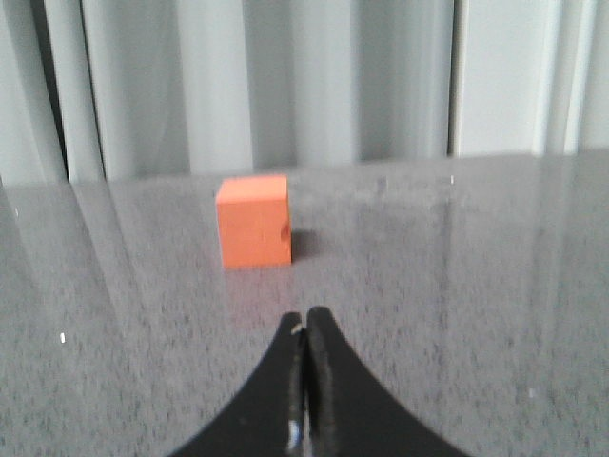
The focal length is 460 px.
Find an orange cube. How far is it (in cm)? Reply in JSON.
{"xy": [252, 208], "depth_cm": 39.3}
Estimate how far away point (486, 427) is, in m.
0.22
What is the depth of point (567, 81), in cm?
68.3
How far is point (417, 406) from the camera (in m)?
0.24
